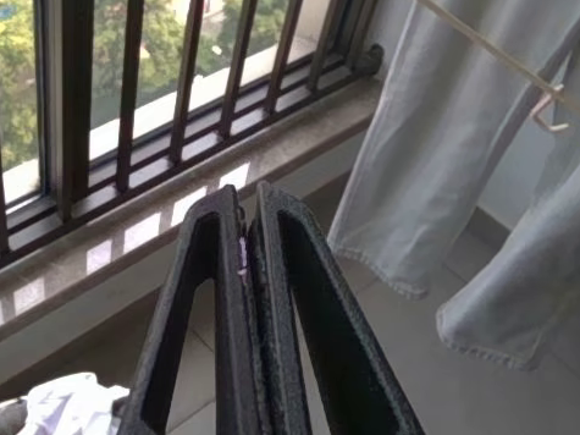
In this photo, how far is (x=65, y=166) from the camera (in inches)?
51.36

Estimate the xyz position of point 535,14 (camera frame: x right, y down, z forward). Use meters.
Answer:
(0.276, -0.233, 0.965)

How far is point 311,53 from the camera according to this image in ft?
5.635

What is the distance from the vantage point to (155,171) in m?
1.505

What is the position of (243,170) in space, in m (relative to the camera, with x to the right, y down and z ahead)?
(-0.099, -0.095, 1.608)

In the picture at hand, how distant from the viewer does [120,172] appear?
1.421 metres

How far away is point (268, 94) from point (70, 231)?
20.13 inches

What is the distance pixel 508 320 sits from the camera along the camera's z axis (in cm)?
118.2

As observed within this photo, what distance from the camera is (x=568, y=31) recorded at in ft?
3.092

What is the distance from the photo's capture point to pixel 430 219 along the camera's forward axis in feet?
4.016

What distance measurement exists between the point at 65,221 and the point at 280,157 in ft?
1.661

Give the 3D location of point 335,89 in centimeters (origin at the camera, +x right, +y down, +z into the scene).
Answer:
(9.3, -28.4, 180.5)

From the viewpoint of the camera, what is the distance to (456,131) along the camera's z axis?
1.125 meters

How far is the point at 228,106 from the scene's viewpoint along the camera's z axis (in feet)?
5.138
